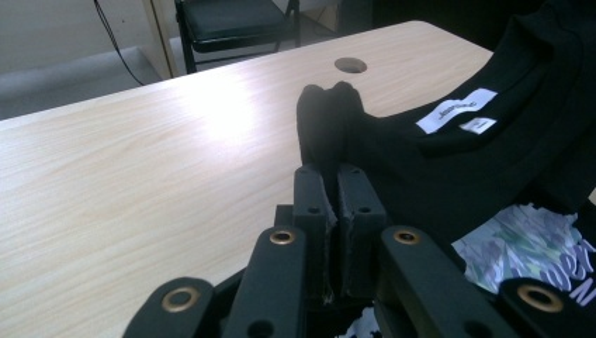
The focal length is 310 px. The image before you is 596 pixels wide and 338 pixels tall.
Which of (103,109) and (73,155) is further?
(103,109)

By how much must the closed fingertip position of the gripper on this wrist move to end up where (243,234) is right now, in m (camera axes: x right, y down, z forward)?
(-0.055, 0.047, 0.140)

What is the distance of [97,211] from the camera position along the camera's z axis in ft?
0.856

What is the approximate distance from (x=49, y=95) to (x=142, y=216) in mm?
1575

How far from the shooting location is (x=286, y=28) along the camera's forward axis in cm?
112.4

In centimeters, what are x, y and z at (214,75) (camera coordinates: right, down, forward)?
(-11.6, -13.0, 42.1)

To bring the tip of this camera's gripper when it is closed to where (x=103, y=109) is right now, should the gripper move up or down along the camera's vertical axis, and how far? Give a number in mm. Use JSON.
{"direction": "up", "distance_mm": 79}

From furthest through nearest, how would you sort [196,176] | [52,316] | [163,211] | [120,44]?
[120,44] > [196,176] > [163,211] > [52,316]

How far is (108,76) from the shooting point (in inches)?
60.17

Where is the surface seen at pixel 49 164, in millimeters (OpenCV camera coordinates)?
(-243, -5, 296)

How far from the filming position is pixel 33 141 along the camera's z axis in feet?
1.040

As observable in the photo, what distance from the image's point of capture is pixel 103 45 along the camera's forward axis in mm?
1269

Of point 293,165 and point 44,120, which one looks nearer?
point 293,165

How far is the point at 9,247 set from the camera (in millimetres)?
236

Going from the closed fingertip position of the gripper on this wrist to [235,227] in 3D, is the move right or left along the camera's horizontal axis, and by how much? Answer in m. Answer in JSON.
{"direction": "left", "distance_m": 0.062}

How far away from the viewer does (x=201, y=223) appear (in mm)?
258

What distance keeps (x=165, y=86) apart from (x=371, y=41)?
342 mm

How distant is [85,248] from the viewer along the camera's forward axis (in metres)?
0.238

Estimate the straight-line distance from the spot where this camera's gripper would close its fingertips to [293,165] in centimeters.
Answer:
19.7

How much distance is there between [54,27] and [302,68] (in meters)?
1.241

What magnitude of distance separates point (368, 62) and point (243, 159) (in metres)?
0.273

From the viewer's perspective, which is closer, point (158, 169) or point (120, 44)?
point (158, 169)

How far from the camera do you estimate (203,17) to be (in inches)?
43.44

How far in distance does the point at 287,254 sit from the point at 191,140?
290 millimetres

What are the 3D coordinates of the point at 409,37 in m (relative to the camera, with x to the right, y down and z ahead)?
(0.198, -0.234, 0.539)

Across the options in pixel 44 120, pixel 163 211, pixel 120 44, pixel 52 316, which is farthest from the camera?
pixel 120 44

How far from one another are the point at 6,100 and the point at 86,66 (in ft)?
1.234
